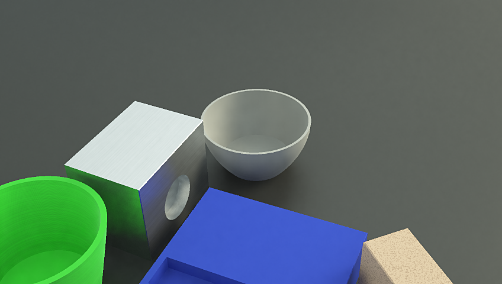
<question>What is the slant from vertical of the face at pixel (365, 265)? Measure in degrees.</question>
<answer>0</answer>
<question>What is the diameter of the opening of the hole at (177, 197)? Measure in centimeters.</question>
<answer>3.7</answer>
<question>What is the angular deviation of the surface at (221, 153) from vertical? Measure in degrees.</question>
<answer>9</answer>
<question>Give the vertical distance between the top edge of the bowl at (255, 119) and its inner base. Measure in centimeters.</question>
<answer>4.0</answer>
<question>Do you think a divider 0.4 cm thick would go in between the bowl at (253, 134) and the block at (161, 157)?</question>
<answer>yes</answer>
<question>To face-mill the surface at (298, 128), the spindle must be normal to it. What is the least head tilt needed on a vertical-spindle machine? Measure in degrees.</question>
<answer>67</answer>
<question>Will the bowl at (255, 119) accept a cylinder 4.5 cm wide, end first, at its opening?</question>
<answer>yes</answer>
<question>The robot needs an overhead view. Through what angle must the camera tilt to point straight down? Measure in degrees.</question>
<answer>52</answer>
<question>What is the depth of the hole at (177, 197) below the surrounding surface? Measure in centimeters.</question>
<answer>1.1</answer>
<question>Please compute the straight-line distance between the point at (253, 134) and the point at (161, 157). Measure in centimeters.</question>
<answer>14.8</answer>
